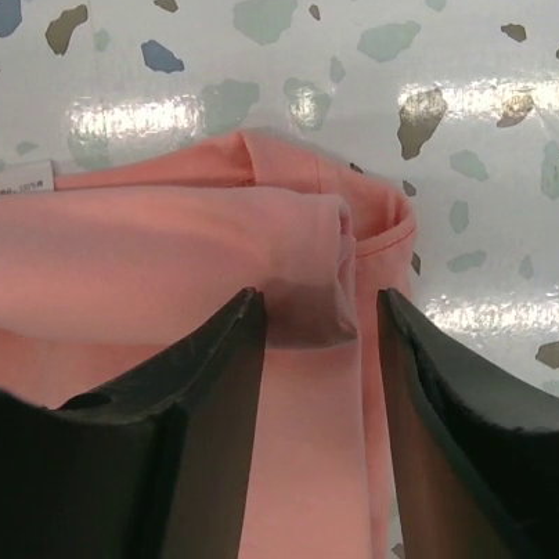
Q1. Can you tell me whether moving the gripper 5 cm forward would leave its fingertips short of the small white label at (33, 177)?
A1. Yep

Q2. Say the gripper slides left. Does it end up farther from the cloth at (38, 295)?
A2. Nope

Q3. Measured from the small white label at (33, 177), is the cloth at (38, 295) up or down in the camera frame?
A3. Down

Q4. Quick one: is the gripper right or left of the small white label at (33, 177) in the frame?
A4. Right

